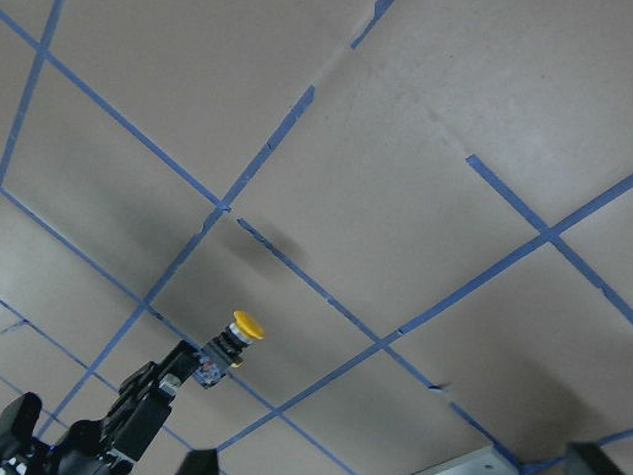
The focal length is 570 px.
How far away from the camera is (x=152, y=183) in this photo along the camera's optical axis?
0.650m

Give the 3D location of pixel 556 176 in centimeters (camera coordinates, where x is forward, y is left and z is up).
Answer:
(46.6, -20.0, 5.1)

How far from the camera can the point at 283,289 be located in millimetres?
666

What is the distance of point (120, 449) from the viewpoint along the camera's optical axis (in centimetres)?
54.6

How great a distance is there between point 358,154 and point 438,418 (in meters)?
0.356

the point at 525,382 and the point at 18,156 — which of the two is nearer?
the point at 525,382

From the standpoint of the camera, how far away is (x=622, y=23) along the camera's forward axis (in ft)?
1.277

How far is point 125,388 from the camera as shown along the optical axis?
2.126ft

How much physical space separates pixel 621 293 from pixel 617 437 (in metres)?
0.199

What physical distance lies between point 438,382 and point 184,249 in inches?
13.39

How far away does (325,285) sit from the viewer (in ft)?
2.089

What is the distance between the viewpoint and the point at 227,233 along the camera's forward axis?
0.649 metres

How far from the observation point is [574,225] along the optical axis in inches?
19.05

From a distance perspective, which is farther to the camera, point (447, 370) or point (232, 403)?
point (232, 403)

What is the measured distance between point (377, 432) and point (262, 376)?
172 mm

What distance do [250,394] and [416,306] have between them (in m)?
0.328

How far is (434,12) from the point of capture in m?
0.435

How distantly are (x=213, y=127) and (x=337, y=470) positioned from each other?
54.1cm

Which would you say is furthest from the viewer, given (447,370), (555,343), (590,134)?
(447,370)

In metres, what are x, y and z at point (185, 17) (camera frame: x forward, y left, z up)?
(0.519, 0.116, 0.196)

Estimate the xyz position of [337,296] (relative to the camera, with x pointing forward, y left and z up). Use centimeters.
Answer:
(63.9, -2.3, -6.7)

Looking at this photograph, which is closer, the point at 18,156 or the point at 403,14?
the point at 403,14

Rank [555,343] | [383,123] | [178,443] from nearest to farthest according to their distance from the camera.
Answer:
[383,123]
[555,343]
[178,443]
